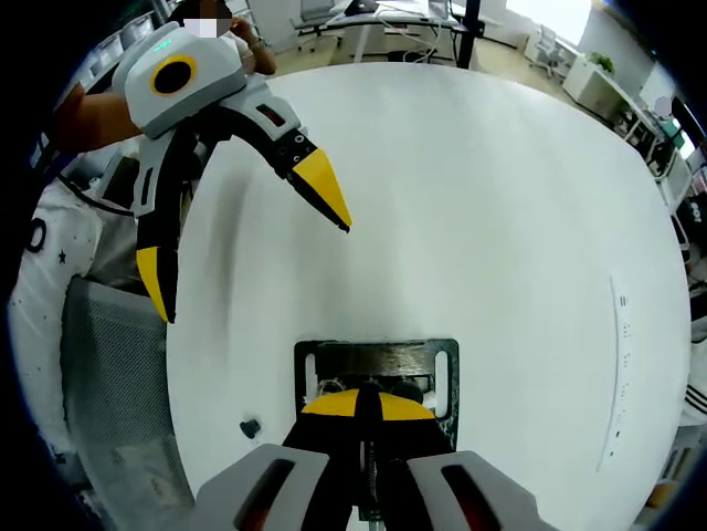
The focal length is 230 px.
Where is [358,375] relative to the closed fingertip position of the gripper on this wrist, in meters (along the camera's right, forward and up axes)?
(-0.007, 0.020, -0.002)

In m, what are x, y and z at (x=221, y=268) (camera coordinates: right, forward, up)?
(-0.155, 0.225, 0.012)

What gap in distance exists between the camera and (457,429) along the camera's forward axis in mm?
163

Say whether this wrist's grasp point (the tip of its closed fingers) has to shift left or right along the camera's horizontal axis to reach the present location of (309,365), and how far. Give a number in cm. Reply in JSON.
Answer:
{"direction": "left", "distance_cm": 4.9}

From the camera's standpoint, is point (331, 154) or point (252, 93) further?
point (331, 154)

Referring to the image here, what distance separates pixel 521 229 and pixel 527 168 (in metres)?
0.107

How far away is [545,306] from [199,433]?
404 mm

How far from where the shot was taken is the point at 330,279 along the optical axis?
8.33 inches

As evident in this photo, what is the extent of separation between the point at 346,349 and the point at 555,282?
22.7cm

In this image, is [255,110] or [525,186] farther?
[525,186]

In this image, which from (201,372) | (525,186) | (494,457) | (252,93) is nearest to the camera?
(252,93)

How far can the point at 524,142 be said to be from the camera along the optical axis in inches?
9.67

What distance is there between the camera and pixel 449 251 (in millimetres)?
210

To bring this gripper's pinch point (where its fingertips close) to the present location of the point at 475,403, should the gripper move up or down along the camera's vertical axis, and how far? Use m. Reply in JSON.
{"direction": "down", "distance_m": 0.049}

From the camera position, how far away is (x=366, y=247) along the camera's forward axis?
0.713ft

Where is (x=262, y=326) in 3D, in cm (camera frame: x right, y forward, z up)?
(-9.5, 20.5, -4.5)

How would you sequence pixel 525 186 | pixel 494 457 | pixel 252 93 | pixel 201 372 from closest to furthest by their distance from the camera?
pixel 252 93 < pixel 494 457 < pixel 201 372 < pixel 525 186

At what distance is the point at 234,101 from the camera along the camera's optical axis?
104 millimetres

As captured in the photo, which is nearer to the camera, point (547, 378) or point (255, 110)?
point (255, 110)

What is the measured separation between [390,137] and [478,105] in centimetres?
18.9

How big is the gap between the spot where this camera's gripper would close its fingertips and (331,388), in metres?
0.030

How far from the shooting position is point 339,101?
0.941 feet

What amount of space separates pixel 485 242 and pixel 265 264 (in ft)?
0.724

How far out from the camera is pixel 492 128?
9.99 inches

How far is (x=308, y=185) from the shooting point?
118mm

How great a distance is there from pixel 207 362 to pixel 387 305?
19.8 cm

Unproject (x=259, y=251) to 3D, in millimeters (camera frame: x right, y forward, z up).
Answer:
(-107, 226, 29)
